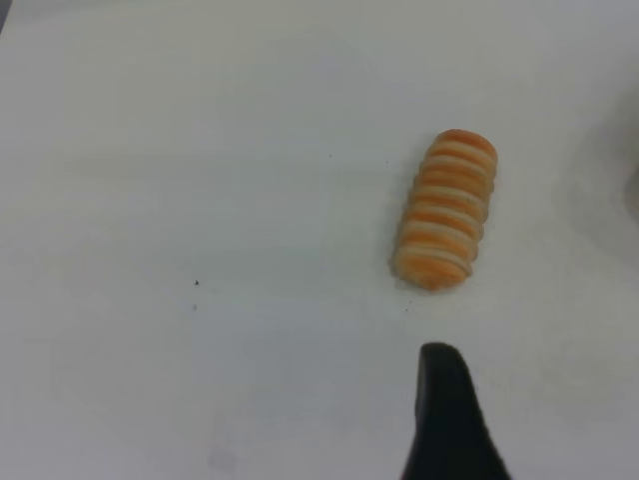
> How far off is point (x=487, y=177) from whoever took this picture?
I'd say 51.1 centimeters.
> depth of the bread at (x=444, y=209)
It's 48.6 centimeters away.
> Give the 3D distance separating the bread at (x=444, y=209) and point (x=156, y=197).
Just about 24.1 centimeters.
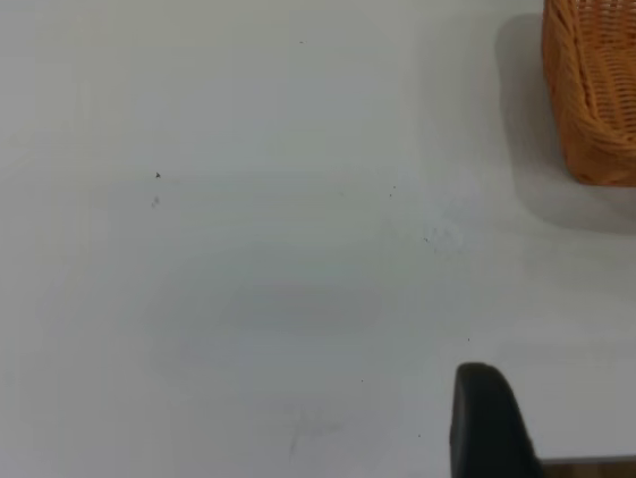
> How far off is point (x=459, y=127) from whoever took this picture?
I'd say 53.4 centimeters.
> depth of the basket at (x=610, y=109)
It's 52.8 centimeters away.
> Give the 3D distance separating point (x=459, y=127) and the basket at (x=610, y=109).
Just about 11.3 centimeters.
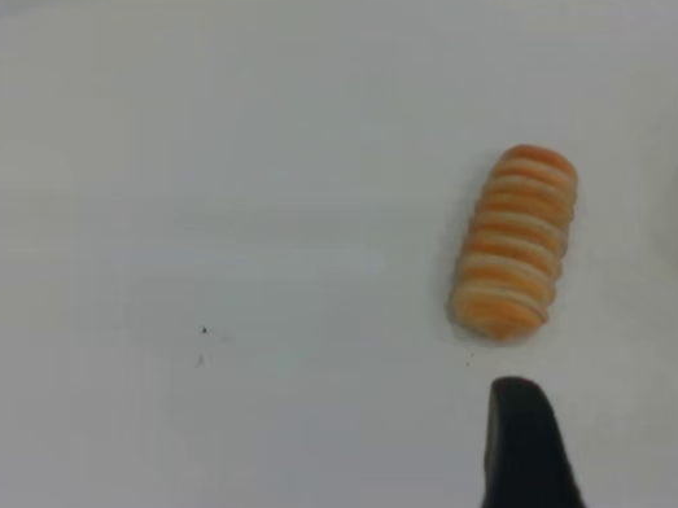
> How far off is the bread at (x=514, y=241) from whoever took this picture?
I'd say 50.4 centimeters.
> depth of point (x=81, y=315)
It's 51.2 centimeters away.
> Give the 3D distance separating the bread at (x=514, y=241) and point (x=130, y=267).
Just about 25.1 centimeters.
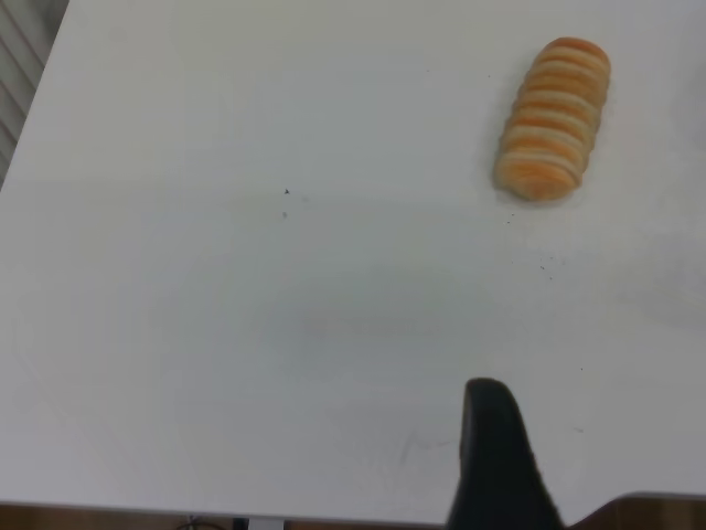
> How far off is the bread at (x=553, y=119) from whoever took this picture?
I'd say 49.6 centimeters.
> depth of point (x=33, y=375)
It's 44.9 centimeters away.
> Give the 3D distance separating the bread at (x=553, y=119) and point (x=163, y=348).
Just about 32.0 centimeters.
